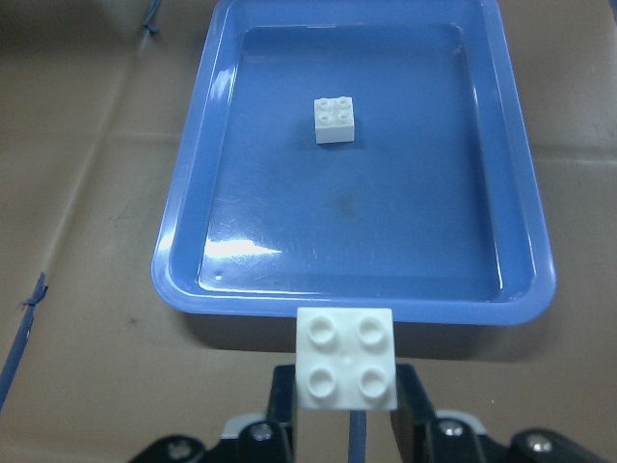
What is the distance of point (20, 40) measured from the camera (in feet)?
1.573

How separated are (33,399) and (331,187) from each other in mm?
257

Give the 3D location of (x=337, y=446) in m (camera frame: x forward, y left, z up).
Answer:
(0.269, -0.014, -0.131)

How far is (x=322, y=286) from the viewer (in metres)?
0.319

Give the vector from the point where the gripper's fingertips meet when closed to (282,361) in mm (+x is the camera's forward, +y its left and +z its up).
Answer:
(136, 32, -28)

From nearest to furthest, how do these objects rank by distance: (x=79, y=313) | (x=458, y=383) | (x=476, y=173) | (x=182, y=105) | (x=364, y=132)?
(x=458, y=383)
(x=79, y=313)
(x=476, y=173)
(x=364, y=132)
(x=182, y=105)

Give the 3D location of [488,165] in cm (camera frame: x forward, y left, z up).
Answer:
(35.1, -13.7, 5.0)

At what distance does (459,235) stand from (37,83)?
0.429m

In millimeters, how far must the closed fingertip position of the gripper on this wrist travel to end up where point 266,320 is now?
156

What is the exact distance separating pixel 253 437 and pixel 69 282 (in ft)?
0.922

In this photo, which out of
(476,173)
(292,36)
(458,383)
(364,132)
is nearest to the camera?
(458,383)

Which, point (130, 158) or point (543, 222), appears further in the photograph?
point (130, 158)

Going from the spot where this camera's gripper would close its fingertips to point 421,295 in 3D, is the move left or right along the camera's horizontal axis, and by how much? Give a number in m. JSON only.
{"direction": "right", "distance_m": 0.064}

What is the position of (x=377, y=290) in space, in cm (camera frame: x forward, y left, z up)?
(31.4, -4.4, -4.4)

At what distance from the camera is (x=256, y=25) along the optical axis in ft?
1.496

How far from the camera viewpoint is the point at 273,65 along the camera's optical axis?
1.411 ft

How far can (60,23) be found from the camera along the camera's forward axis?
0.488 metres

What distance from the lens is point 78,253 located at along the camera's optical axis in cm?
34.7

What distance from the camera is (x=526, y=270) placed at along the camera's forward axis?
28.9 centimetres

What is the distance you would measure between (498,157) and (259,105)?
0.689ft

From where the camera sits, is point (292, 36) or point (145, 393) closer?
point (145, 393)

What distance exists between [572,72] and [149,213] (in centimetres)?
39.0

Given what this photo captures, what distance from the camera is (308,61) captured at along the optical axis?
42.9cm

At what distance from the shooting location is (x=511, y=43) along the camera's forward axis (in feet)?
1.393

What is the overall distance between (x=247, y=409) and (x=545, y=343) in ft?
0.646

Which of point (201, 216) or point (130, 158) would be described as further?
point (130, 158)

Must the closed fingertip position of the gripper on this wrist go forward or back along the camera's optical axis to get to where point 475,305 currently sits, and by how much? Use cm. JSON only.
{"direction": "forward", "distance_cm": 11.5}
